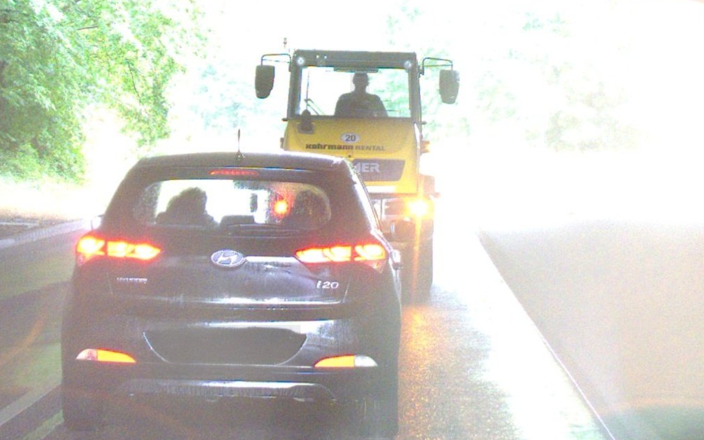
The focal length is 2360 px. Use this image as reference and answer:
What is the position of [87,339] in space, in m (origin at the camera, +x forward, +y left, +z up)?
(11.25, 1.26, -0.57)

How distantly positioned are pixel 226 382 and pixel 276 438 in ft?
1.30

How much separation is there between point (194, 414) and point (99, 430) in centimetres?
46

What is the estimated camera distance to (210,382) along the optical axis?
11228mm

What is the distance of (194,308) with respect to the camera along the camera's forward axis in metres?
11.3

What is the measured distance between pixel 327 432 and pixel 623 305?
10029 millimetres

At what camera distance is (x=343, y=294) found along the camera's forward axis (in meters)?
11.2

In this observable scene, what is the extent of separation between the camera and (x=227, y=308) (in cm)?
1125

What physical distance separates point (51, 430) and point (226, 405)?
33.1 inches

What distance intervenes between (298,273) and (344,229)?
1.01 feet

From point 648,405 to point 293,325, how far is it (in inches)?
106

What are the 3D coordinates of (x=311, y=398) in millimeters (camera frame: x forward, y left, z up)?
(11270, 195, -847)

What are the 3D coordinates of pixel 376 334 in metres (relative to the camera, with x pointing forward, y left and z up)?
(11.25, -0.11, -0.54)

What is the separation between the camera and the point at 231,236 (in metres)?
11.3

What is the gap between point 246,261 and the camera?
1128 cm

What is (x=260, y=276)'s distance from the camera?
11272 millimetres

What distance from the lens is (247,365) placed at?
1125cm

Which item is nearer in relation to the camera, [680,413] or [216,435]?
[216,435]

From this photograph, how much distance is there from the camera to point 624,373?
14.8 metres
